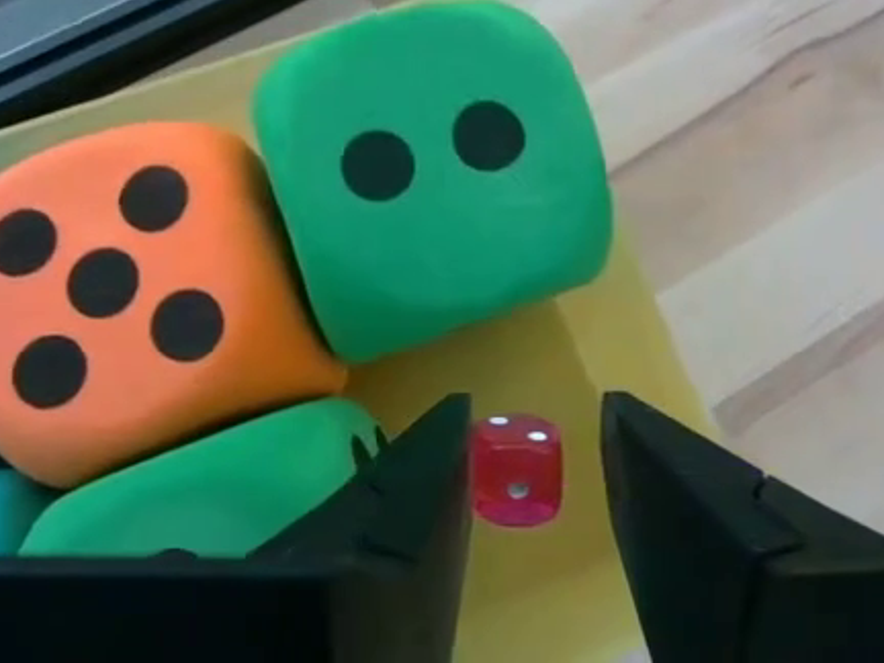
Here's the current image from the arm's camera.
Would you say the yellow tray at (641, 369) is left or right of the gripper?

right

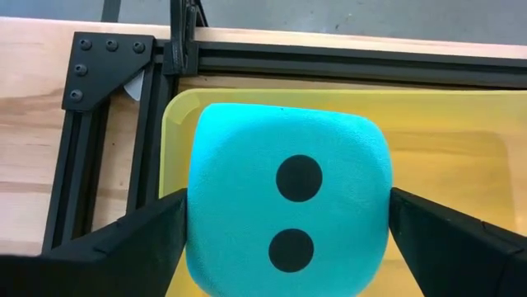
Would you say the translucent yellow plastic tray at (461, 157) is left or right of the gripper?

right

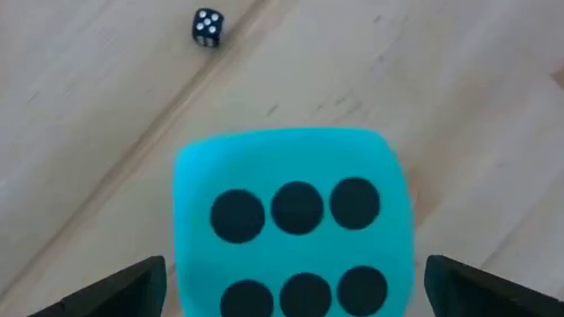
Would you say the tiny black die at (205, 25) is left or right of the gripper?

left

